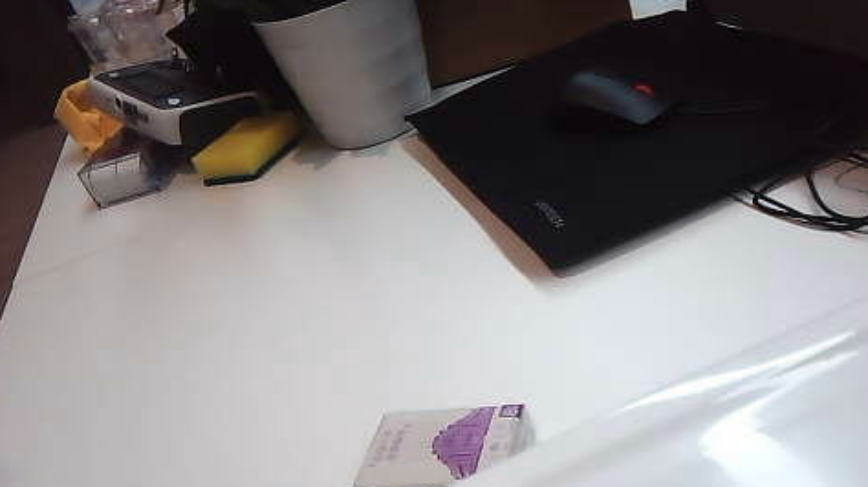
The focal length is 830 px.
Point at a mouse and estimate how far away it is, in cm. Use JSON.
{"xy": [621, 97], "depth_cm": 61.0}
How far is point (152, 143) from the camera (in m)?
0.909
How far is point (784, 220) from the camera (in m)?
0.504
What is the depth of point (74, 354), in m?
0.632
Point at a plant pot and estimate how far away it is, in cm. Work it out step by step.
Position in the image: (350, 57)
Edge pixels: (333, 6), (379, 139)
Size in the image = √((379 - 333)² + (139 - 6)²) = 141 px
True size ≈ 12.8 cm
Distance from the camera = focal length · true size / size in the image = 830 · 12.8 / 141 = 75.3 cm
